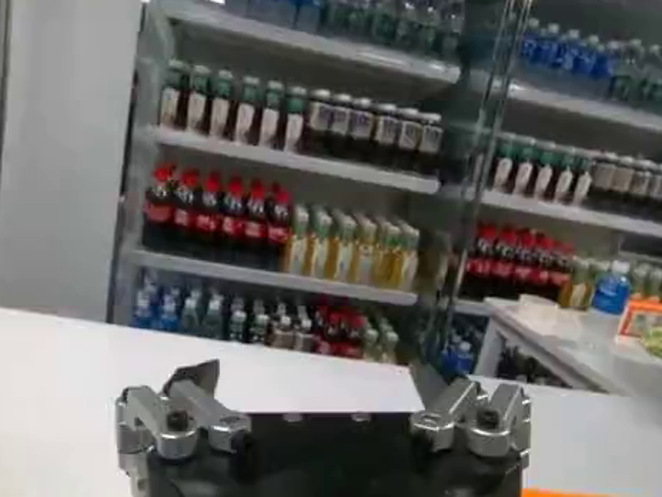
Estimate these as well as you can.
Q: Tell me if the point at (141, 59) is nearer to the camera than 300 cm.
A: Yes.
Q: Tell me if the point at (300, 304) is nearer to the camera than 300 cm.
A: Yes.
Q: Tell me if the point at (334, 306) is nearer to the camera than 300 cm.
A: Yes.
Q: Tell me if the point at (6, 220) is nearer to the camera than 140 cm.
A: No.
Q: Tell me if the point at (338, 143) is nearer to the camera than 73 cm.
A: No.
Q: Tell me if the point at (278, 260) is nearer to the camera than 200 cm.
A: Yes.
